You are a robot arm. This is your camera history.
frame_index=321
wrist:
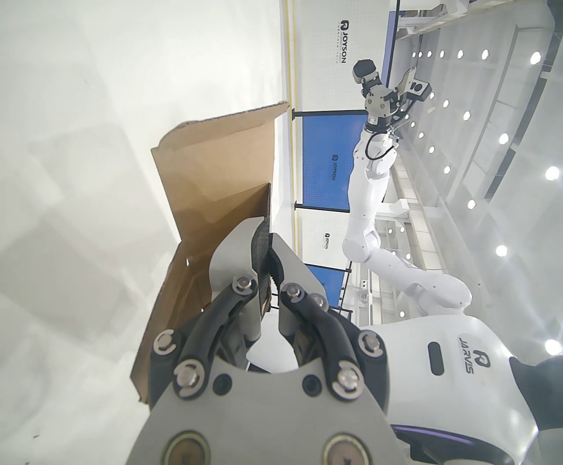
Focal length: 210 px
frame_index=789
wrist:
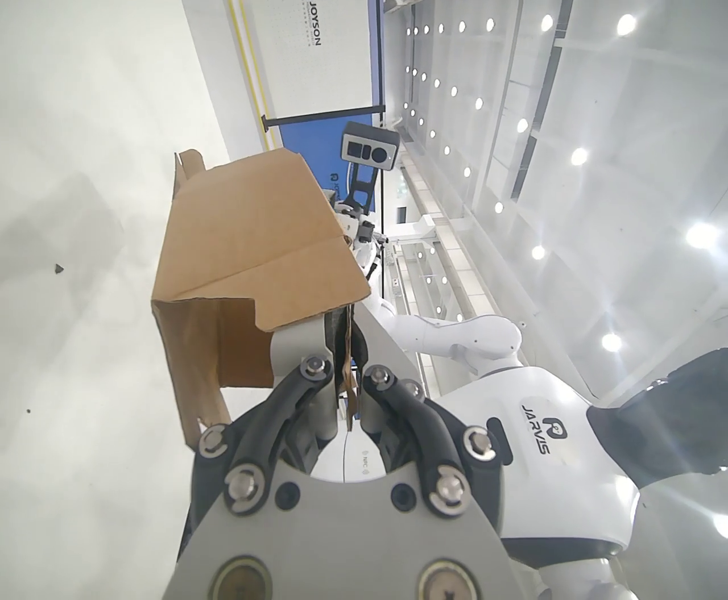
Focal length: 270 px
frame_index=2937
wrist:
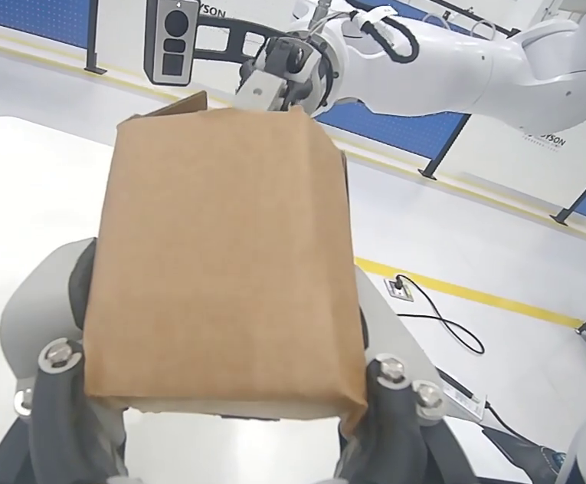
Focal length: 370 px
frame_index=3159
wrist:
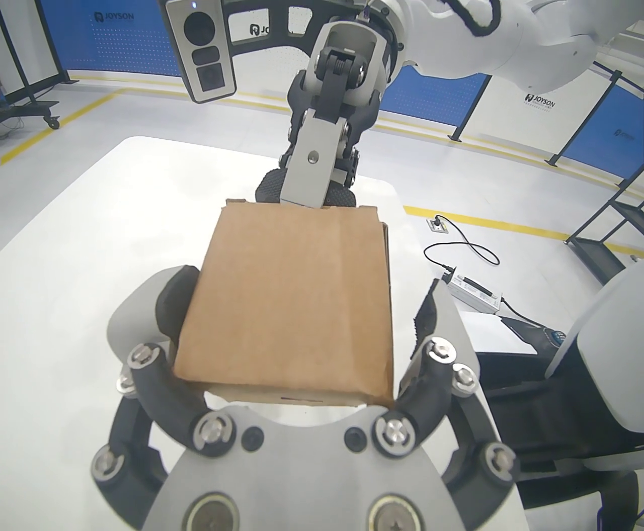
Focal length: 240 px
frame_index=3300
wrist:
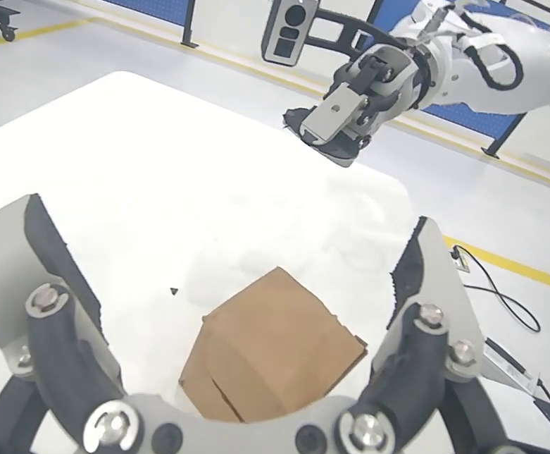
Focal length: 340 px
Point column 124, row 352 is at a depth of 25 cm.
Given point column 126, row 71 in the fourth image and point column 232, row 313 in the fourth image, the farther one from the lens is point column 126, row 71 in the fourth image.
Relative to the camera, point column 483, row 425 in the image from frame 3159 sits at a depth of 7 cm.
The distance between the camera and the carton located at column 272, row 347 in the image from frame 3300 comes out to 20 cm.
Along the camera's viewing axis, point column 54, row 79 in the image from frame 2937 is 232 cm out.
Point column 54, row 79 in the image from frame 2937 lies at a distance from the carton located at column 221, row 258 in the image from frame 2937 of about 297 cm.
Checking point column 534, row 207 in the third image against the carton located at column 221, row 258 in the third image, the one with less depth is the carton located at column 221, row 258 in the third image.
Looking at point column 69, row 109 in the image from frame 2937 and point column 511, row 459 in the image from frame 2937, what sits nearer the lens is point column 511, row 459 in the image from frame 2937.
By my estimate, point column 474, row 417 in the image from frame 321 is 31 cm from the camera.
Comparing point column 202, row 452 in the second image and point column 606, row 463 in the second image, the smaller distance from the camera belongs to point column 202, row 452 in the second image.
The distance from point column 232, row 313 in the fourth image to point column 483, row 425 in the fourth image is 9 cm.
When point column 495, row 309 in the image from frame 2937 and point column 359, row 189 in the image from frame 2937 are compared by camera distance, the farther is point column 359, row 189 in the image from frame 2937.
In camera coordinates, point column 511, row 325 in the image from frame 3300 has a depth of 148 cm.
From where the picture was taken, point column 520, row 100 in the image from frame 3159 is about 244 cm away.
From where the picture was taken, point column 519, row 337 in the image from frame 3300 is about 144 cm away.
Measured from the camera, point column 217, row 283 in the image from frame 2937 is 9 cm away.
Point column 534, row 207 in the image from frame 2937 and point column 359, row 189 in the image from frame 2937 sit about 205 cm from each other.
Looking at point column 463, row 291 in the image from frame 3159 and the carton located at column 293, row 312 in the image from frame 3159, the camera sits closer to the carton located at column 293, row 312 in the image from frame 3159.
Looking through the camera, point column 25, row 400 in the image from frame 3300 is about 7 cm away.
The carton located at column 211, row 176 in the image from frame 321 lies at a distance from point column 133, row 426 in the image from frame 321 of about 32 cm.
